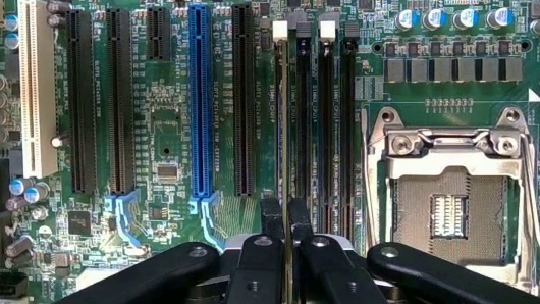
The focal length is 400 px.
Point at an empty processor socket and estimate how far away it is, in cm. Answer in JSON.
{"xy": [450, 206], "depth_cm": 18.5}
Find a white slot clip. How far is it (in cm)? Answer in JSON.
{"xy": [281, 31], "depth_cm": 17.4}
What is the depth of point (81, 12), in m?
0.192
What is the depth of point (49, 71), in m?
0.197
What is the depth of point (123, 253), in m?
0.204
